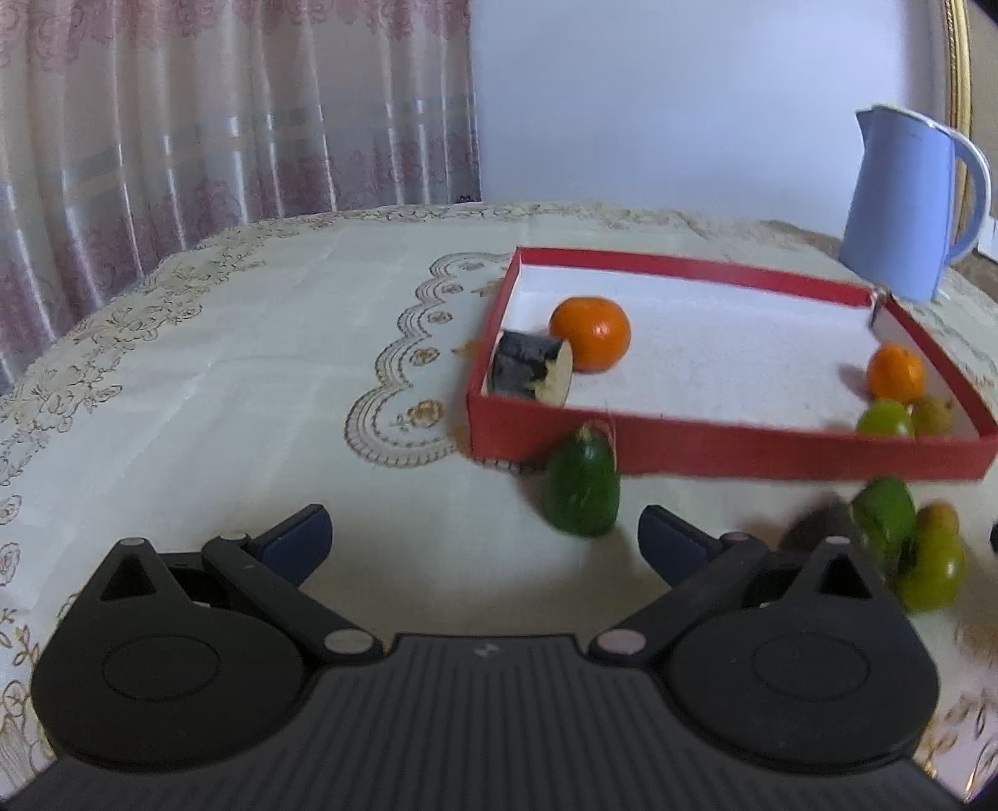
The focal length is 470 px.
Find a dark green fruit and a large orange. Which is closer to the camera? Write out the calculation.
Dark green fruit: pixel (580, 502), depth ≈ 15.5 cm
Large orange: pixel (594, 325), depth ≈ 23.1 cm
Depths: 15.5 < 23.1
Answer: dark green fruit
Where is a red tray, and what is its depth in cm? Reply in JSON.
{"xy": [740, 375], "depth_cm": 24.3}
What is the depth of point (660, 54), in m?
0.832
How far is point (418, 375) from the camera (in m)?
0.256
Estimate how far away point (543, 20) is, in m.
0.899
